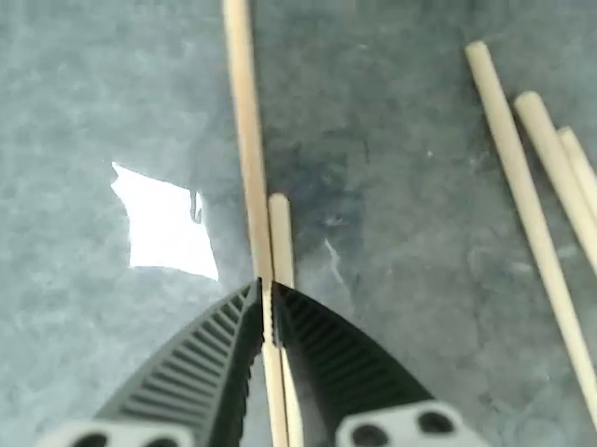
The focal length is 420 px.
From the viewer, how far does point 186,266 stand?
14.2 cm

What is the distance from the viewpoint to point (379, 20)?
4.27 inches

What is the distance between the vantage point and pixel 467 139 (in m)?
0.121

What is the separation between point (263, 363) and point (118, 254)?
6.1 centimetres

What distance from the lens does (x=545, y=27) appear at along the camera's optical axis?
106mm

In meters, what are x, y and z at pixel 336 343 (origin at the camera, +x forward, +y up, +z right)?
(0.101, -0.029, 0.011)

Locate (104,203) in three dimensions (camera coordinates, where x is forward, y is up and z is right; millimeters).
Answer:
(132, 5, -58)

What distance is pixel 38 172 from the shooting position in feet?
0.417

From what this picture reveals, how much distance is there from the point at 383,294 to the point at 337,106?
6.6 cm

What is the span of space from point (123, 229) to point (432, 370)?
0.121 meters

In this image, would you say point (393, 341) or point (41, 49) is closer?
point (41, 49)

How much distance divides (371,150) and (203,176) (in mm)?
50

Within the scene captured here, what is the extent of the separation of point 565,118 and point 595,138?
0.42 inches

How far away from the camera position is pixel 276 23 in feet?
0.361

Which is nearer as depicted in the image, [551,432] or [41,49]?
[41,49]

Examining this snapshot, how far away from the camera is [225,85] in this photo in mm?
114

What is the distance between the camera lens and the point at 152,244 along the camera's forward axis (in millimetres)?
138

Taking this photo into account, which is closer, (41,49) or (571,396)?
(41,49)

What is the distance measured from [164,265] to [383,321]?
0.079 m

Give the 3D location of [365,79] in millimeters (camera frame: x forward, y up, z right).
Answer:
(115, 39, 20)

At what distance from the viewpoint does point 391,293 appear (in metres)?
0.145
